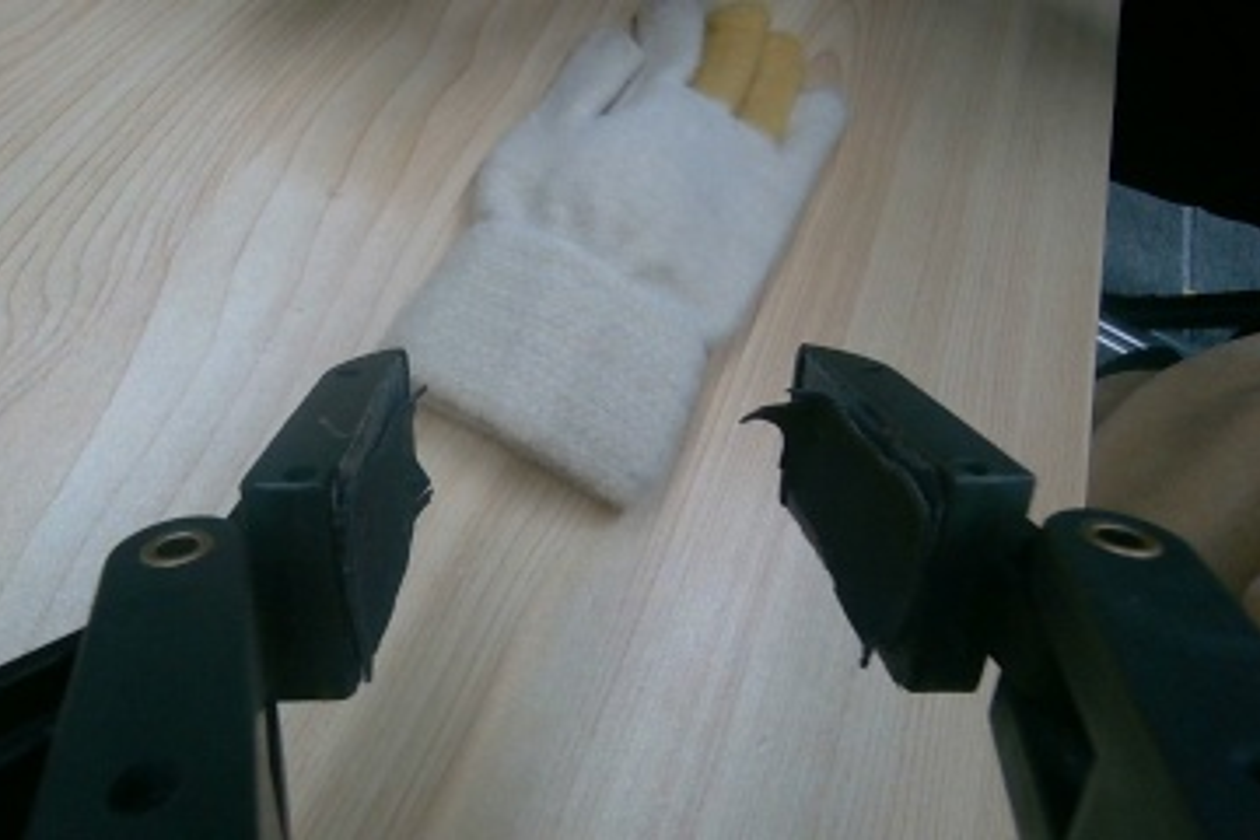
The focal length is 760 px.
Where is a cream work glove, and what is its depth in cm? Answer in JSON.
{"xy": [596, 281], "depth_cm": 19.6}
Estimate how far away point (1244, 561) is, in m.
0.212
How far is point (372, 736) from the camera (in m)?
0.155
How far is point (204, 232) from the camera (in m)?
0.202
